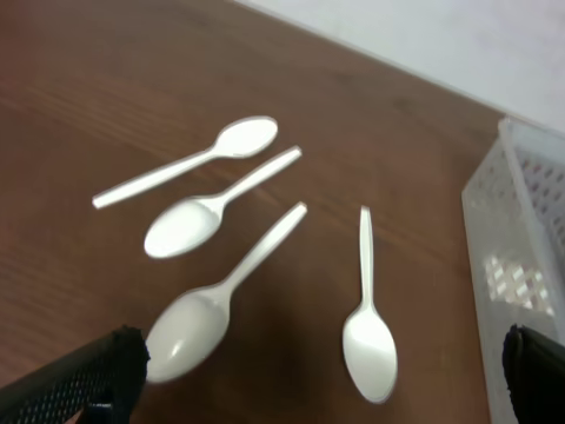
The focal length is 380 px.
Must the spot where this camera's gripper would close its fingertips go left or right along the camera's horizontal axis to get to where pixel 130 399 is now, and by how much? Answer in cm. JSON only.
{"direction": "left", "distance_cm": 4.5}

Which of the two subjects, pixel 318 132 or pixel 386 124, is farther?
pixel 386 124

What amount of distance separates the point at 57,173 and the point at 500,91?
1.873ft

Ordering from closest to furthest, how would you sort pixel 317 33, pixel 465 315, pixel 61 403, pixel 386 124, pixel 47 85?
pixel 61 403, pixel 465 315, pixel 47 85, pixel 386 124, pixel 317 33

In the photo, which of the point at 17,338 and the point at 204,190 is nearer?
the point at 17,338

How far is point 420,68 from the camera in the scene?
55.4cm

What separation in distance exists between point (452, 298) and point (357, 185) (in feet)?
0.433

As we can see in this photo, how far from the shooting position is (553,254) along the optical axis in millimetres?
358

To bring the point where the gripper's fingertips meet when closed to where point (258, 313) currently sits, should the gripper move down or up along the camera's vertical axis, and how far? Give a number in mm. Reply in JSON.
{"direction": "down", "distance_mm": 33}

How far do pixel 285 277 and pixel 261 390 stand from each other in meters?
0.079

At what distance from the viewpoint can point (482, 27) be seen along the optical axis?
0.493 metres

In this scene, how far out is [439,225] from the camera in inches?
13.84

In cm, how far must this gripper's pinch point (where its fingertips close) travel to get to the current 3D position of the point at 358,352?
17.0

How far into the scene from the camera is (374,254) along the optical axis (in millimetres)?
310

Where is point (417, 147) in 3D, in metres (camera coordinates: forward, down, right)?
(0.429, -0.074, 0.156)

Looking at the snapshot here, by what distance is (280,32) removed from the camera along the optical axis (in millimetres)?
533

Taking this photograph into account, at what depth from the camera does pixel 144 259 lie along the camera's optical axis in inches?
10.31

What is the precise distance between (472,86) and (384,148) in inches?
10.00

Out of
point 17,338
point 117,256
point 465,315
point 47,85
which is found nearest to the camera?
point 17,338

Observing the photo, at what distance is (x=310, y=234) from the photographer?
30.7 cm

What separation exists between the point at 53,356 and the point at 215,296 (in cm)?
9.0

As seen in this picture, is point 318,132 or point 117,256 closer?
point 117,256

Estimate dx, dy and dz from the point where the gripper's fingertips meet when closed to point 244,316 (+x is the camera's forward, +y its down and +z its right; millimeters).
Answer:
(156, 34, -33)

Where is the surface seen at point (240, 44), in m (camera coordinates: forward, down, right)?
(0.484, -0.210, -0.051)

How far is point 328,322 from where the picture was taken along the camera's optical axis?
261 millimetres

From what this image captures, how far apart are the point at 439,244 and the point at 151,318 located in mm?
244

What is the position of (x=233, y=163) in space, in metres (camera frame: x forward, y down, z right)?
(0.341, -0.043, -0.042)
